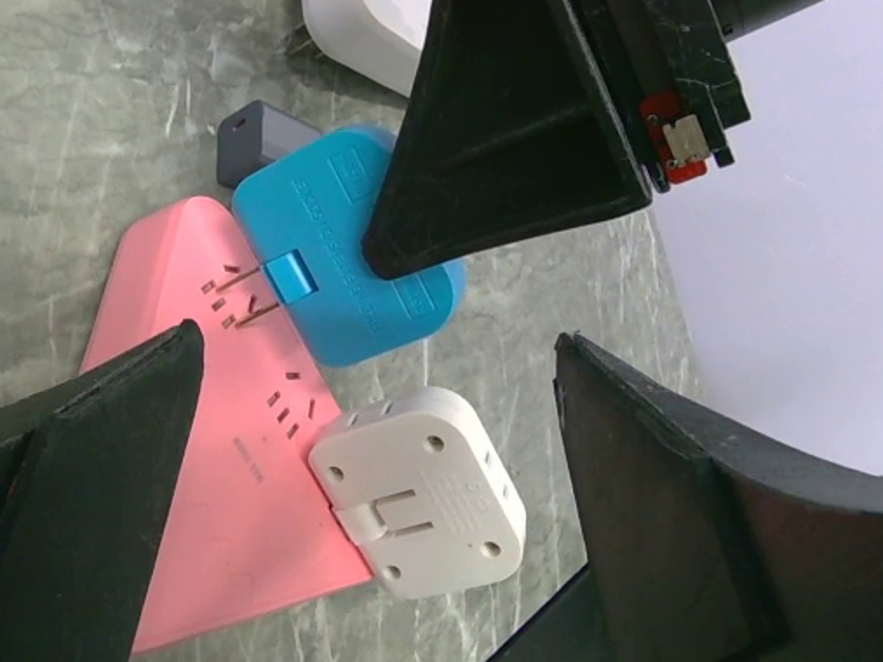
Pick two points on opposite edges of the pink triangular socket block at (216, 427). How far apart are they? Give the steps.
Physical span: about 12.2 cm
Edge pixels: (174, 205), (253, 616)
Span in pixels = sqrt((253 - 174)^2 + (616 - 205)^2) = 419 px
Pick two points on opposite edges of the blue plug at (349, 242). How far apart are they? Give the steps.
Physical span: about 6.3 cm
Edge pixels: (298, 151), (405, 343)
Span in pixels = sqrt((405 - 298)^2 + (343 - 151)^2) = 220 px
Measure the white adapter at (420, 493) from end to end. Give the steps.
Physical span: about 6.5 cm
Edge pixels: (377, 405), (468, 588)
Span in pixels = sqrt((468 - 377)^2 + (588 - 405)^2) = 204 px
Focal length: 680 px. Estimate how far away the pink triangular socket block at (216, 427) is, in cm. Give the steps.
Depth = focal length * physical span / span in pixels = 680 * 12.2 / 419 = 19.8 cm
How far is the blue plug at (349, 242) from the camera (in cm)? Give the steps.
Depth = focal length * physical span / span in pixels = 680 * 6.3 / 220 = 19.5 cm
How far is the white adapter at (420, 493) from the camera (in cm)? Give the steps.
Depth = focal length * physical span / span in pixels = 680 * 6.5 / 204 = 21.7 cm
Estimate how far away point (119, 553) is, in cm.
10.9
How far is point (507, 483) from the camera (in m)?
0.213
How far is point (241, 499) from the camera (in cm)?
19.2
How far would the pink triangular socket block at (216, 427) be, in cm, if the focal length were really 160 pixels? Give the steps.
Depth = focal length * physical span / span in pixels = 160 * 12.2 / 419 = 4.7 cm
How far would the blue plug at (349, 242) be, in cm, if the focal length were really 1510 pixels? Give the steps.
Depth = focal length * physical span / span in pixels = 1510 * 6.3 / 220 = 43.2 cm
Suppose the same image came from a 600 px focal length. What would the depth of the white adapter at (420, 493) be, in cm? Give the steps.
Depth = focal length * physical span / span in pixels = 600 * 6.5 / 204 = 19.1 cm
